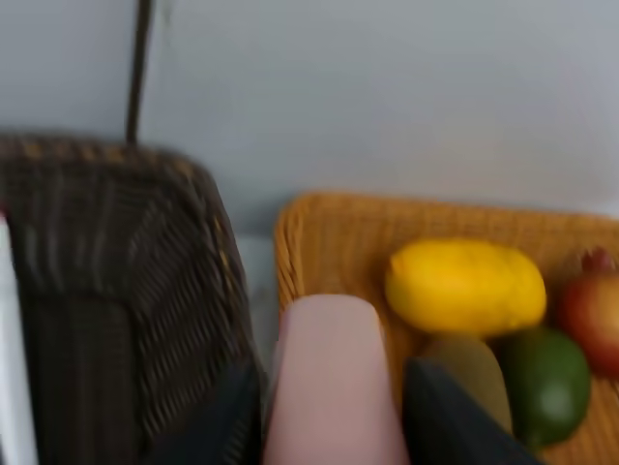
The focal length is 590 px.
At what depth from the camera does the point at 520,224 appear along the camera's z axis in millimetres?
438

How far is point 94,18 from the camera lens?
0.886ft

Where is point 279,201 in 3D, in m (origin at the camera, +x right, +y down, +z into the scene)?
(-0.021, -0.022, 0.405)

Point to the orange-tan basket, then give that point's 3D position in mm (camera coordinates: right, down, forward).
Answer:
(319, 247), at (7, 10, 394)

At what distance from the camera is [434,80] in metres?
0.331

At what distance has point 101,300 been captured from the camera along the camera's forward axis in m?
0.362

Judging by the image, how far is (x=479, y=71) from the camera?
33.0 cm

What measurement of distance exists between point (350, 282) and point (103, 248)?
0.556 feet

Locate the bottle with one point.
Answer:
[331,383]

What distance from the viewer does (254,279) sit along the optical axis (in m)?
0.404

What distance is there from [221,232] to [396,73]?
128mm

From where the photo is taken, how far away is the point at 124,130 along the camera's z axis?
1.098 feet

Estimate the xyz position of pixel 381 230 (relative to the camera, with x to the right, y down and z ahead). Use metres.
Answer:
(0.050, -0.002, 0.409)

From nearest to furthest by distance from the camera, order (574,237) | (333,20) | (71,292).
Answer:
(333,20)
(71,292)
(574,237)

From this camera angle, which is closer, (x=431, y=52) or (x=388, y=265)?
(x=431, y=52)

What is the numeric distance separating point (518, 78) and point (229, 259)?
19.5 cm

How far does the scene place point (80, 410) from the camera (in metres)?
0.333

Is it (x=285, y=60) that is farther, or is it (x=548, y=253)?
(x=548, y=253)

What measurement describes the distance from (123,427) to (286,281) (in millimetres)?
123
